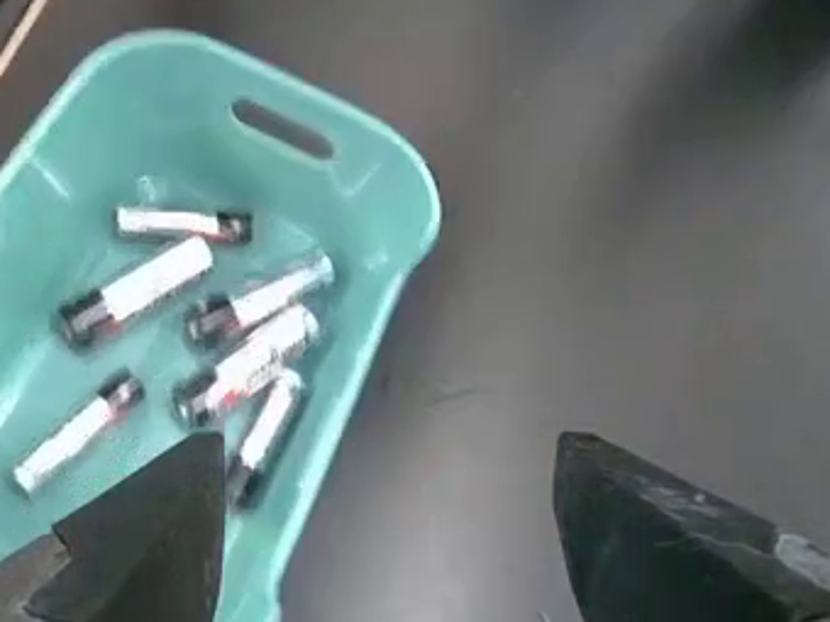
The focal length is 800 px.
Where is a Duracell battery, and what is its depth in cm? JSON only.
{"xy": [125, 296], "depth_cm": 24.4}
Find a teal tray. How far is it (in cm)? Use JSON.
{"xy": [181, 125], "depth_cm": 26.4}
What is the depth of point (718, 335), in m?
0.293
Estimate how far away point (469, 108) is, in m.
0.309
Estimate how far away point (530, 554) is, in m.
0.246
